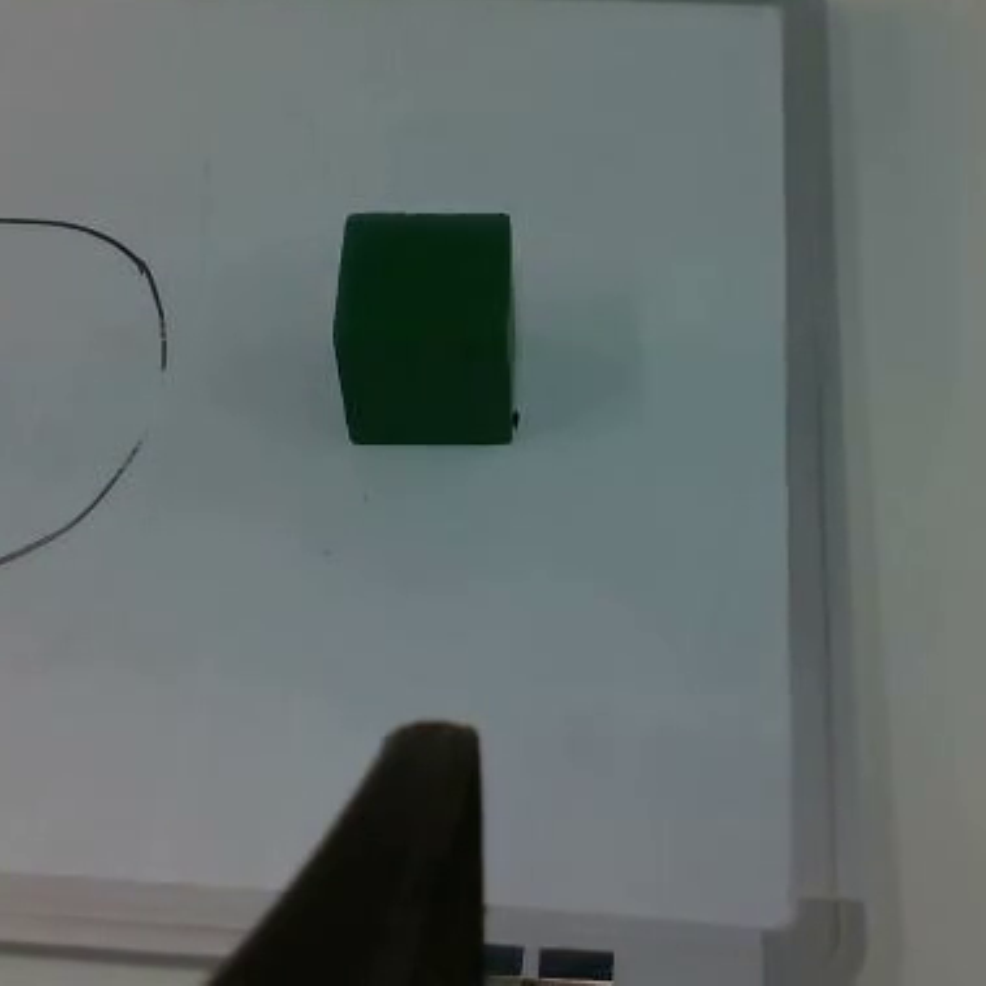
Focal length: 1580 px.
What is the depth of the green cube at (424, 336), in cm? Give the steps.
True size ≈ 6.7 cm
Opposite edges: (424, 214), (424, 443)
Apparent size = 443 - 214 = 229 px
Depth = focal length × true size / apparent size = 1580 × 6.7 / 229 = 46.2 cm
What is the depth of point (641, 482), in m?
0.459
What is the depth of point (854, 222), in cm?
52.9
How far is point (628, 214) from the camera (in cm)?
53.0
